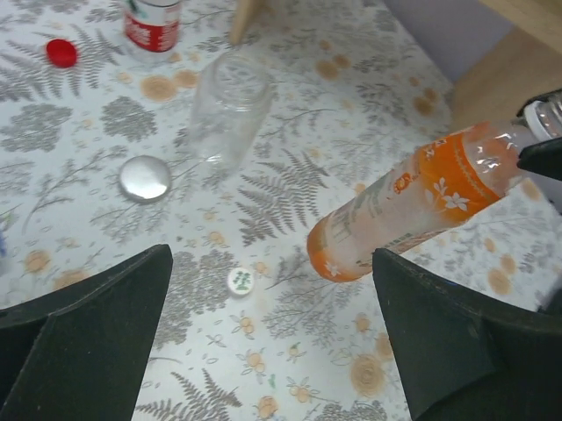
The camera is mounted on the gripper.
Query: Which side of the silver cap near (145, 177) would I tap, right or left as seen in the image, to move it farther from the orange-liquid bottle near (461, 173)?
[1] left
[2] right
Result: 2
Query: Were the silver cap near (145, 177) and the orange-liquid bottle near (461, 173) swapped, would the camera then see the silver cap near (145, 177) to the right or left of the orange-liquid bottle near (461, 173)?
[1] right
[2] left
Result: 1
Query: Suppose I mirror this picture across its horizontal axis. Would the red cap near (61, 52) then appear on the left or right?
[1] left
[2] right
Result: 1
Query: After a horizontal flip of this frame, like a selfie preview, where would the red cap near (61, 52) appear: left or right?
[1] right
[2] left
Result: 1
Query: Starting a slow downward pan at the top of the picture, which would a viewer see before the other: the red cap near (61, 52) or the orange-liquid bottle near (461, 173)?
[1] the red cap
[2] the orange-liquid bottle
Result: 1
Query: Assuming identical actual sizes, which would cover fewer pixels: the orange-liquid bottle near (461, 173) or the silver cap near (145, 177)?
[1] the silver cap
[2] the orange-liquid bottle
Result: 1
